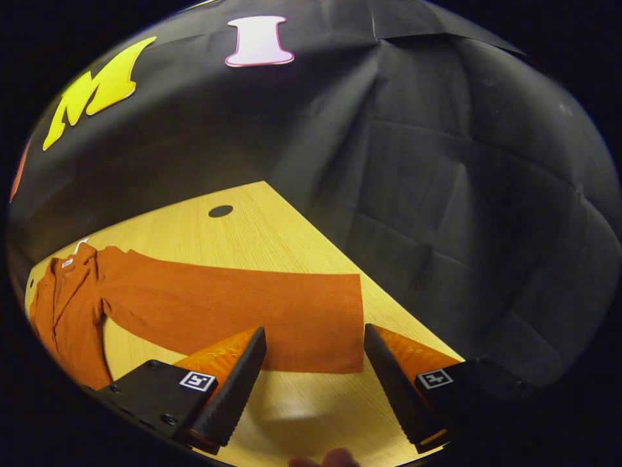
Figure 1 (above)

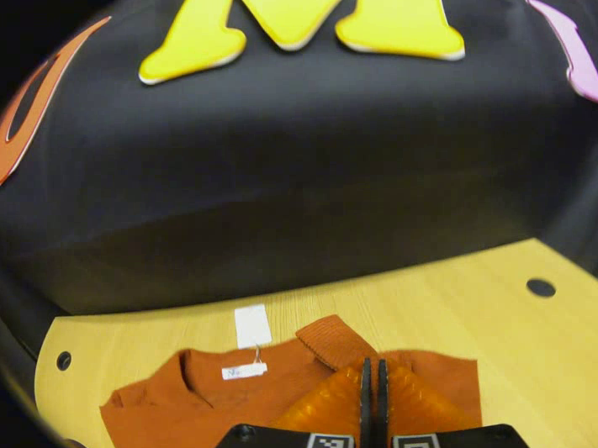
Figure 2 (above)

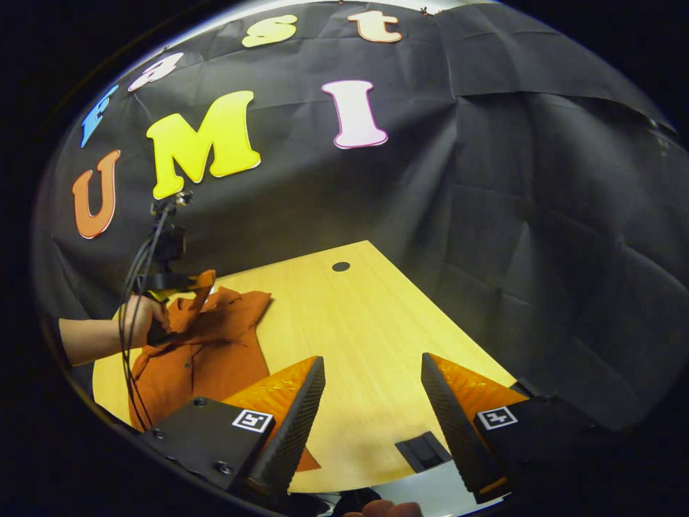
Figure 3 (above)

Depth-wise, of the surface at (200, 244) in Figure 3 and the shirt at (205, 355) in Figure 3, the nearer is the shirt at (205, 355) in Figure 3.
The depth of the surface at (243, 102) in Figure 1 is 40 cm.
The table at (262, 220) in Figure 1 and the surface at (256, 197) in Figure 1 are 13 cm apart.
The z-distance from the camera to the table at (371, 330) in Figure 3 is 44 cm.
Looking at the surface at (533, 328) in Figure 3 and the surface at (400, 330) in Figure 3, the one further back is the surface at (533, 328) in Figure 3.
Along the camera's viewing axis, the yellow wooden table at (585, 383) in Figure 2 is 11 cm out.
